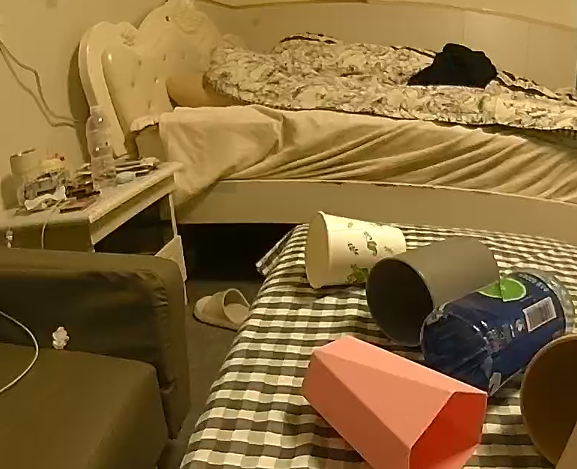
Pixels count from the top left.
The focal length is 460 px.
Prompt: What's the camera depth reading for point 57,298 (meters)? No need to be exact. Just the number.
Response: 0.7

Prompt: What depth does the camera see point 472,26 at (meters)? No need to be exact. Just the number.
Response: 2.4

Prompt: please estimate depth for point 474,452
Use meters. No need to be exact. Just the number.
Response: 0.2

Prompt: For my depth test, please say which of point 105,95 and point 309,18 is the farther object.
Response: point 309,18

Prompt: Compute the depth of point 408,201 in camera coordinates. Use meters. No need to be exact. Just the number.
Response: 1.3

